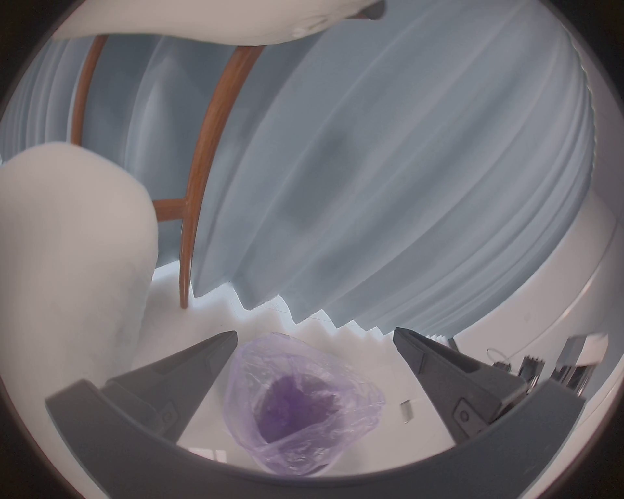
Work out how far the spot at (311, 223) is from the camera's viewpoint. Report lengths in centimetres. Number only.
33.7
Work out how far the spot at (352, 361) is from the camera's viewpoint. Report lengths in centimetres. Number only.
69.9
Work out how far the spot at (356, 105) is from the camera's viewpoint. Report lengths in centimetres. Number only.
24.3
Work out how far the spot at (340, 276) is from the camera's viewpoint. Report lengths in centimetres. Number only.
48.5
